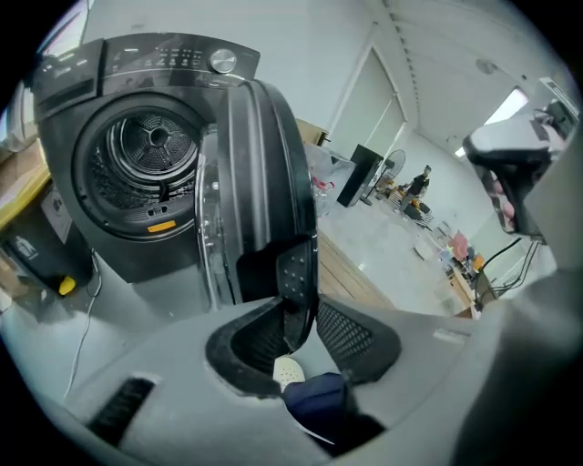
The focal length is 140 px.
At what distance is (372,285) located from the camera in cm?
113.3

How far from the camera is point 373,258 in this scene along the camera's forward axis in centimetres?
150.3

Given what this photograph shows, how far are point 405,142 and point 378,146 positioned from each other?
1360mm

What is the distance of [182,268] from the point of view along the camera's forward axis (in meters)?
0.566

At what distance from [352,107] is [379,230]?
2021mm

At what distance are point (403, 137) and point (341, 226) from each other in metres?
4.212

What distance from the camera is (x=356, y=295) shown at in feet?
3.218

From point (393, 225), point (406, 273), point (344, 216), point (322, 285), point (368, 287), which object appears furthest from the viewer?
point (393, 225)

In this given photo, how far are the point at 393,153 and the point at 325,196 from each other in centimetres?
227.2

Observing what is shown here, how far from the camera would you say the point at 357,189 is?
2.078 m

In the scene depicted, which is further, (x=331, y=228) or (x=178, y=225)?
(x=331, y=228)

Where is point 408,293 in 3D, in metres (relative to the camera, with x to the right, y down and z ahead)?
(1.332, 0.734, 1.254)

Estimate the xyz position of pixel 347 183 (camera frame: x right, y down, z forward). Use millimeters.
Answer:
(891, -806, 2167)

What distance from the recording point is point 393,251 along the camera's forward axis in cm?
177.8

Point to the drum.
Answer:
[150, 150]

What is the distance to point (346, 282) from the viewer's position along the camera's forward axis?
1.050 m

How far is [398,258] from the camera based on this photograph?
5.496 feet

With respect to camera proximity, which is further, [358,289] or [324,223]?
[324,223]
